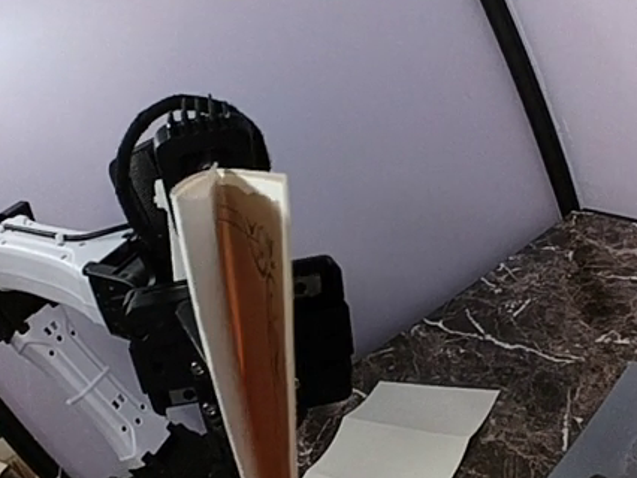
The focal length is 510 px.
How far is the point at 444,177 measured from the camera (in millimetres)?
810

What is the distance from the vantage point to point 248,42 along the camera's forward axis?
68.4 centimetres

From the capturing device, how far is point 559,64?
0.73 m

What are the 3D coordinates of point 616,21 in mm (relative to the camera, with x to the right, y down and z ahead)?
(402, -302, 575)

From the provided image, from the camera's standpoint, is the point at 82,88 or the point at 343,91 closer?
the point at 82,88

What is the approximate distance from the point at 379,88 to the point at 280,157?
18.5 centimetres

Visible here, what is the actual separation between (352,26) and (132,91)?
332 mm

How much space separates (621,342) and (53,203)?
744mm

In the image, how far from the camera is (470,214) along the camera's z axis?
32.81 inches

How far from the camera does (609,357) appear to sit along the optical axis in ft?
1.66

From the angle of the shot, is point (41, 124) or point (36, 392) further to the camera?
point (36, 392)

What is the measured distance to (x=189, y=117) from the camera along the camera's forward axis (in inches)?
7.09

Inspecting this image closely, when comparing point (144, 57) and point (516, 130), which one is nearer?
point (144, 57)

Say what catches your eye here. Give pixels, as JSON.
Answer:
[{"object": "letter", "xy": [248, 389]}]

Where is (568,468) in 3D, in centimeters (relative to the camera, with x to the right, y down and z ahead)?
(23.3, 21.5, 40.8)

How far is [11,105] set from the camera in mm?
601

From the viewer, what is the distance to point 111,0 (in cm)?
61.7

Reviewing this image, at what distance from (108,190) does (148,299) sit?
0.50 metres
